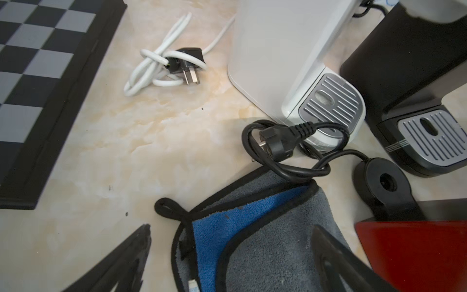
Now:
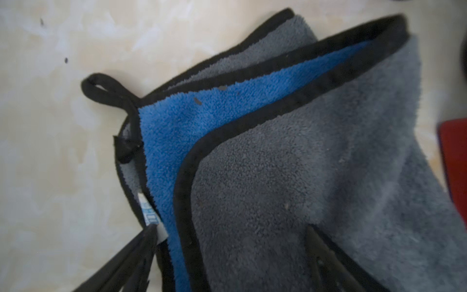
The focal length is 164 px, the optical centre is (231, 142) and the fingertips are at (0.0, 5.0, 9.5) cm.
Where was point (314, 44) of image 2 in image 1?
[284, 183]
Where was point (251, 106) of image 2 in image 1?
[255, 217]
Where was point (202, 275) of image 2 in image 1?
out of view
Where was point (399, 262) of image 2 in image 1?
out of view
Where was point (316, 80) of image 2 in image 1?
[286, 203]
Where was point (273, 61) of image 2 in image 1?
[265, 192]
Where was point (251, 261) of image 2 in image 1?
out of view
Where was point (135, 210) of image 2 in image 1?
out of view
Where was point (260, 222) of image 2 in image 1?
out of view
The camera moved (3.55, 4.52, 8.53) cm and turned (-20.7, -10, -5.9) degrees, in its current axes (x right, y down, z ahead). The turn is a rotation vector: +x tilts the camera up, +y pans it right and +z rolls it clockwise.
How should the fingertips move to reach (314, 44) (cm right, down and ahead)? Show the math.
In image 1: (284, 183)
Lens distortion: small, but non-square pixels can throw off triangulation
Depth ≈ 10.0 cm
Right of the camera ≈ 5.1 cm
Down from the camera ≈ -5.6 cm
Offset = (right, down, depth) - fingertips = (5.1, -5.6, 10.0) - (0.0, 5.0, 9.5) = (5.1, -10.6, 0.5) cm
Between the fingers? no
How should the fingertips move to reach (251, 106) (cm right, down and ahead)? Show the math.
In image 1: (255, 217)
Lens distortion: small, but non-square pixels can throw off triangulation
Depth ≈ 10.2 cm
Right of the camera = (x - centre x) * depth / focal length = (251 - 231) * 10.2 / 164 = 1.2 cm
Down from the camera = (y - centre y) * depth / focal length = (106 - 142) * 10.2 / 164 = -2.2 cm
Offset = (right, down, depth) - fingertips = (1.2, -2.2, 10.2) - (0.0, 5.0, 9.5) = (1.2, -7.2, 0.7) cm
Between the fingers? no
